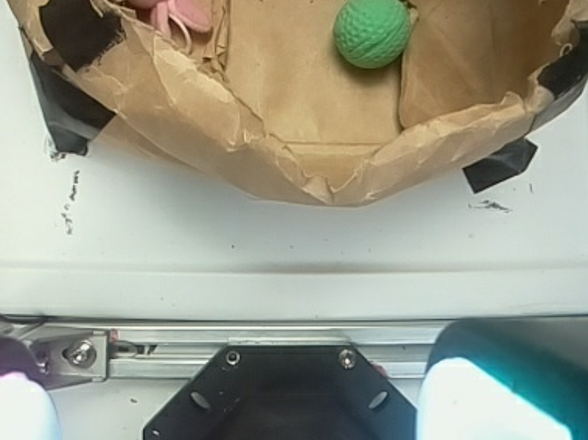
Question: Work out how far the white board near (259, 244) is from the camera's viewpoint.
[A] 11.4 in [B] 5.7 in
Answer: A

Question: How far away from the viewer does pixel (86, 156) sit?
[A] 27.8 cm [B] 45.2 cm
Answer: A

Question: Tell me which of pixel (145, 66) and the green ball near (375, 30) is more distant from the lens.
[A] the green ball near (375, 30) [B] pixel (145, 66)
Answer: A

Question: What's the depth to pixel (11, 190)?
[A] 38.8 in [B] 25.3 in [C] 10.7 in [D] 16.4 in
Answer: C

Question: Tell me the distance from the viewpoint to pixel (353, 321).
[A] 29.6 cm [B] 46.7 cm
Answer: A

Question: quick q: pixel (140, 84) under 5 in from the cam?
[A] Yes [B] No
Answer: B

